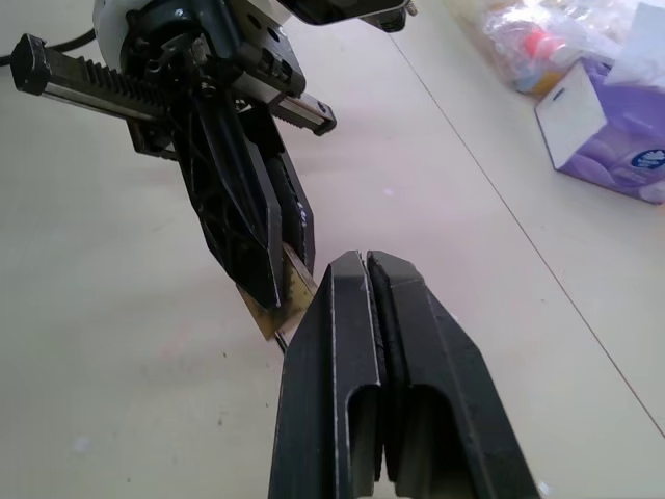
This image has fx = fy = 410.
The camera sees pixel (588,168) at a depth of 335 millimeters.
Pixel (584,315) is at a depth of 260 millimeters.
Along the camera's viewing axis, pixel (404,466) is 64 millimeters out.
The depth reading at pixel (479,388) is 61 millimeters.
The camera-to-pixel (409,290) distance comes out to 74 millimeters.
